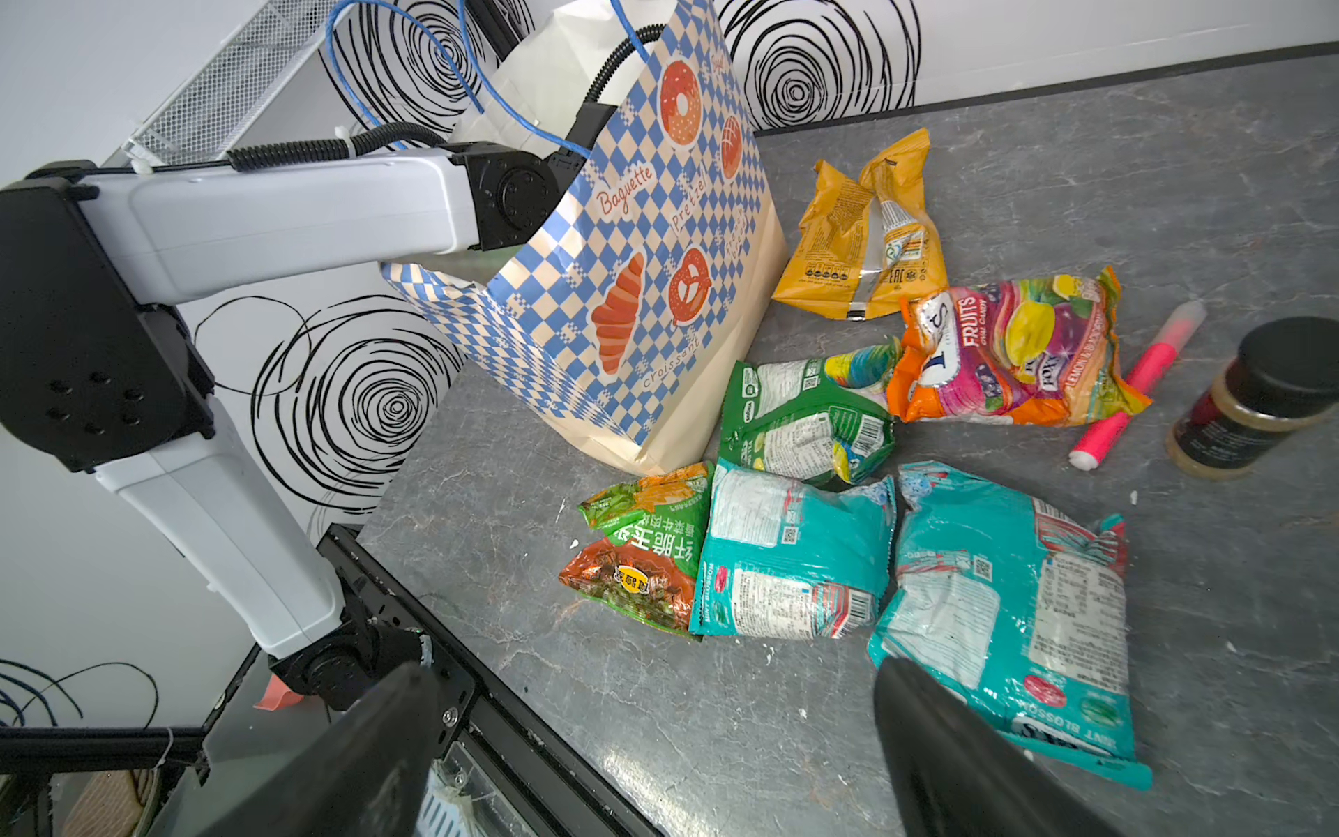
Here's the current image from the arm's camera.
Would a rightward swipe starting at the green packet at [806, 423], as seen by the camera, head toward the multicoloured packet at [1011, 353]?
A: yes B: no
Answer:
A
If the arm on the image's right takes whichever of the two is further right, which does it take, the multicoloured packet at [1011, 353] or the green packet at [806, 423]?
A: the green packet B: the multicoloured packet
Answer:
B
